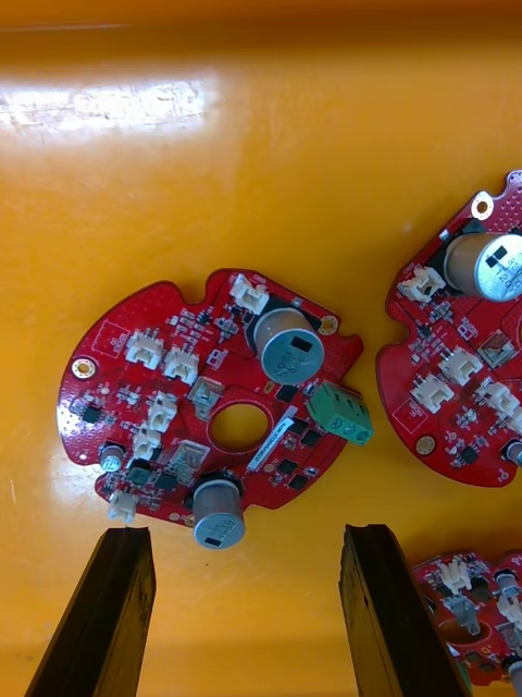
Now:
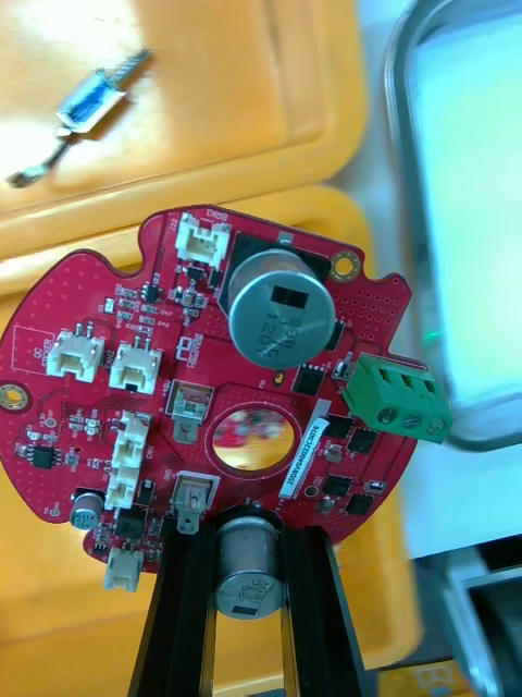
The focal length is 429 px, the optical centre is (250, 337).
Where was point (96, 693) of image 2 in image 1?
out of view
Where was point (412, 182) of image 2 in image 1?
out of view
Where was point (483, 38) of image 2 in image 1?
out of view
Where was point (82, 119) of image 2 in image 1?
out of view
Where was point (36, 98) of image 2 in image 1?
out of view
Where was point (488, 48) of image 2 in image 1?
out of view
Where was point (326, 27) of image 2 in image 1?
out of view
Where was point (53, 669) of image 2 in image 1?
out of view
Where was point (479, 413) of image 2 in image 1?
out of view
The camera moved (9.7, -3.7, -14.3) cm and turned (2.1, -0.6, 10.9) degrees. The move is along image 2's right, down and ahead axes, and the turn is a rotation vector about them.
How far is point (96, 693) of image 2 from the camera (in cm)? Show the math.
In image 1: out of view, so can't triangulate
Depth ≈ 29.5 cm
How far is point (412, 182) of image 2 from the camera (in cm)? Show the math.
In image 1: out of view, so can't triangulate
Depth ≈ 23.2 cm
